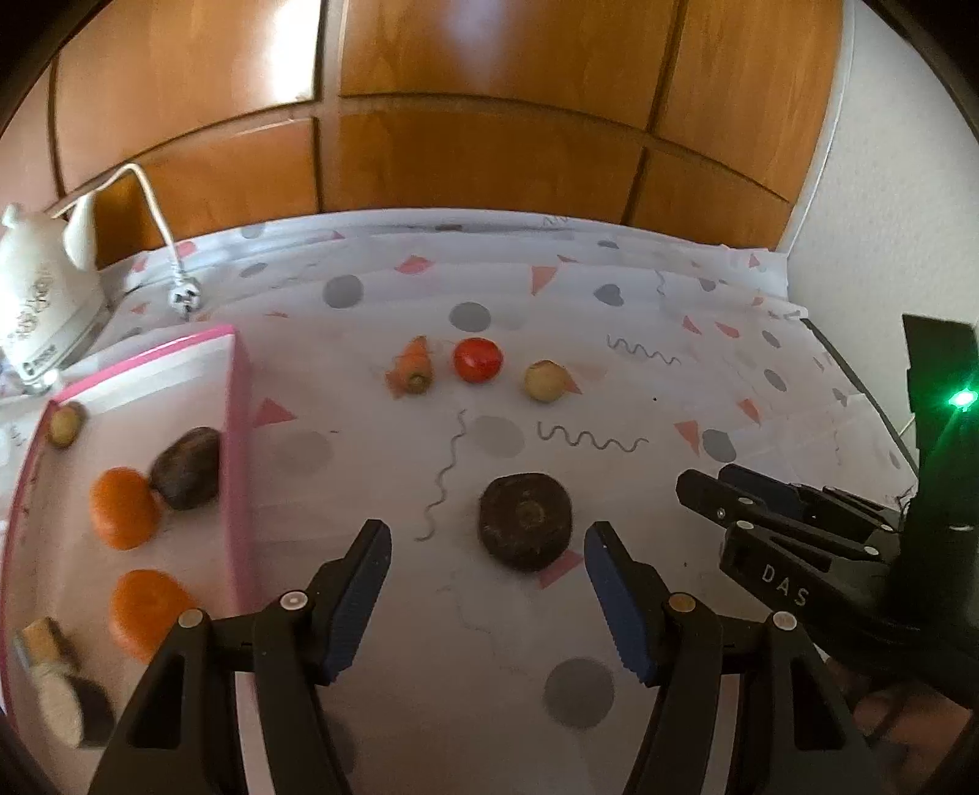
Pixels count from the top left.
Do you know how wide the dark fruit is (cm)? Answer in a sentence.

The width across the dark fruit works out to 4 centimetres.

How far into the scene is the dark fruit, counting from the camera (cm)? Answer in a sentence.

The z-distance from the camera to the dark fruit is 15 centimetres.

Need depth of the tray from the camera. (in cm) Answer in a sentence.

The z-distance from the camera to the tray is 16 centimetres.

